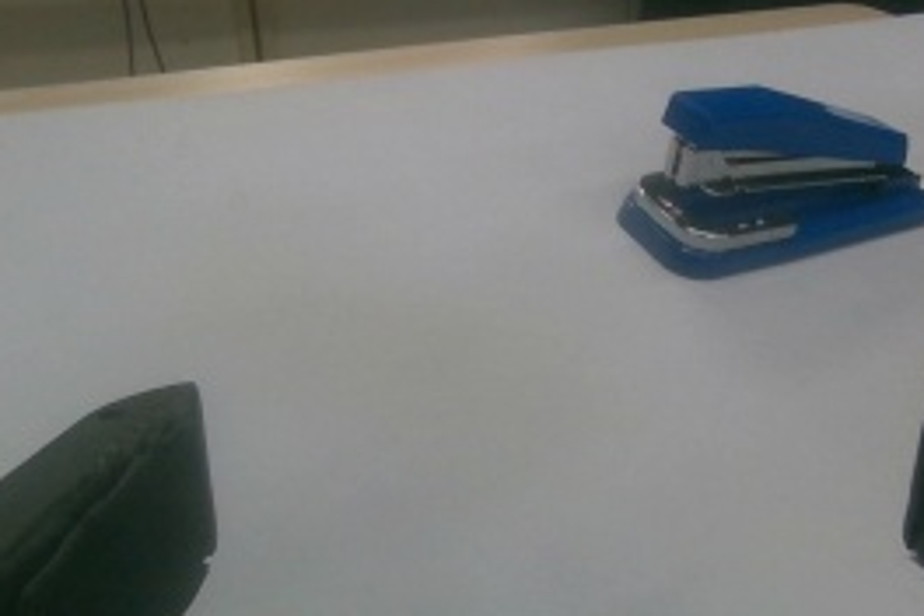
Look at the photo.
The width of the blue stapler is 6.5 centimetres.
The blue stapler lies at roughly 29.5 centimetres from the camera.
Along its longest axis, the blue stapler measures 11.4 centimetres.
